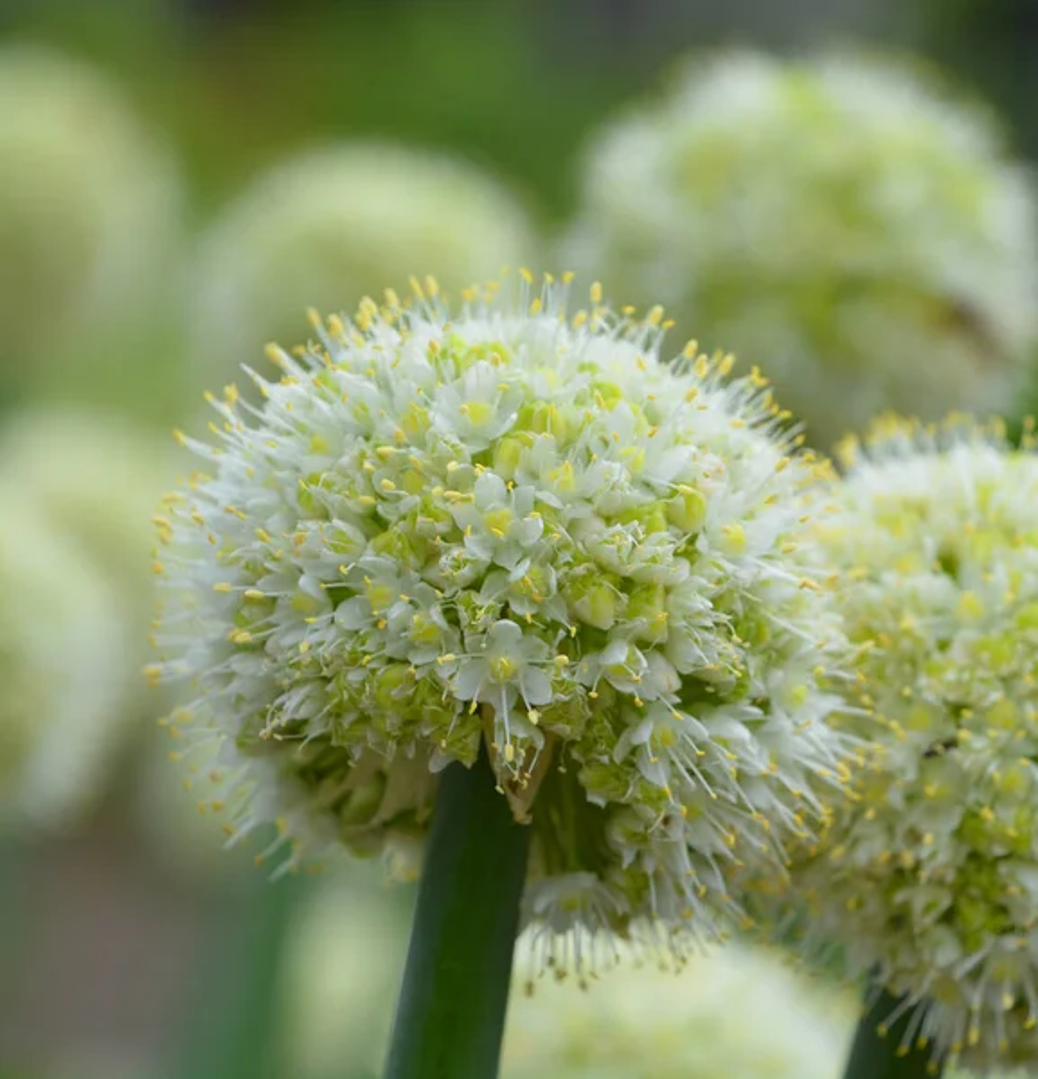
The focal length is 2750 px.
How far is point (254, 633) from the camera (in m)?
0.223
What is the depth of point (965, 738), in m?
0.234
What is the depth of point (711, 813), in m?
0.224
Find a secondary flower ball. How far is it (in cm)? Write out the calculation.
Position in the image: (513, 603)
Edge pixels: (189, 484), (837, 738)
Apparent span = √((837 - 189)² + (738 - 484)²) = 696 px
Physical span ≈ 5.6 cm
Depth = focal length · physical span / apparent span = 2750 · 5.6 / 696 = 22.1 cm
